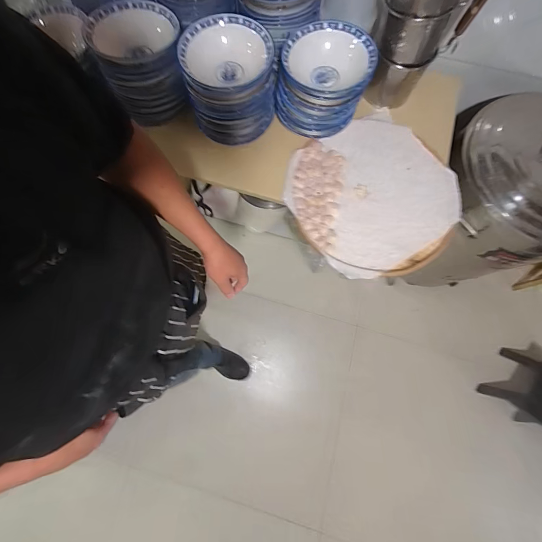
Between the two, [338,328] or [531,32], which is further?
[338,328]

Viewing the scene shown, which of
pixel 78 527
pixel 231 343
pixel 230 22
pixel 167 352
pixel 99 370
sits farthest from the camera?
pixel 78 527

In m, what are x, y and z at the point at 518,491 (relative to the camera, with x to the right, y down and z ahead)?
(0.935, 0.818, 1.319)

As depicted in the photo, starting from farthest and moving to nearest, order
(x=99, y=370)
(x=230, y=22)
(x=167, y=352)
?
(x=230, y=22) > (x=167, y=352) > (x=99, y=370)

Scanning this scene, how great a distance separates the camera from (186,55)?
0.59 metres

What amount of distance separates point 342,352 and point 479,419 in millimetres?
607

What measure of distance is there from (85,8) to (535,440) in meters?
2.04

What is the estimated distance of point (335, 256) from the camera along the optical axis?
73.7 centimetres

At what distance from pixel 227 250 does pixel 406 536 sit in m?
1.42

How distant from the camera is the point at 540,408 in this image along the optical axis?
1.19m

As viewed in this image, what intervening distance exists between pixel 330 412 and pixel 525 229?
1030mm

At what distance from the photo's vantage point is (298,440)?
141.1 centimetres

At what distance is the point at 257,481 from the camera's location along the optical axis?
4.578ft

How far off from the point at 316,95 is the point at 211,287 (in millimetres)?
1024

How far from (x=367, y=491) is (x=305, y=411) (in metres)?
0.39

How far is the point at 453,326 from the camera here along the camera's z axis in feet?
4.74

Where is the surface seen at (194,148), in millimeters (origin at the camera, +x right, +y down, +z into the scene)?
(-202, -325, 782)

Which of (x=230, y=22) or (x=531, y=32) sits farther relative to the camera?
(x=531, y=32)

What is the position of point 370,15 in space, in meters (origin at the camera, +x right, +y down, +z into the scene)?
(0.248, -0.639, 0.713)

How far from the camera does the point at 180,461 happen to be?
1449 millimetres

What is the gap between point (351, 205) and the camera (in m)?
0.76

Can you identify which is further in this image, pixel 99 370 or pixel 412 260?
pixel 412 260

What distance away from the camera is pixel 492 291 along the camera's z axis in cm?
145.1
